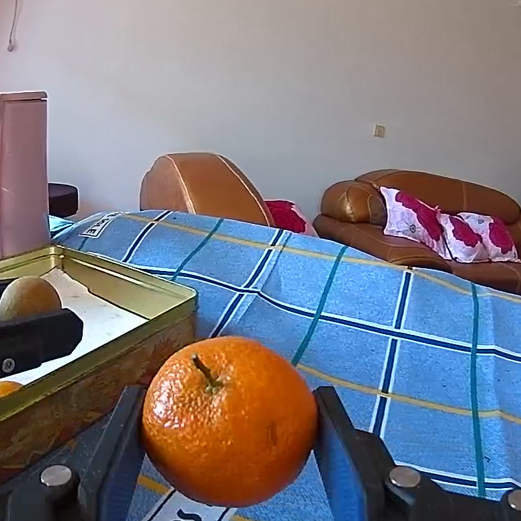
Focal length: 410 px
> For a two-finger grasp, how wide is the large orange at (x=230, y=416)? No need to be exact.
roughly 2 inches
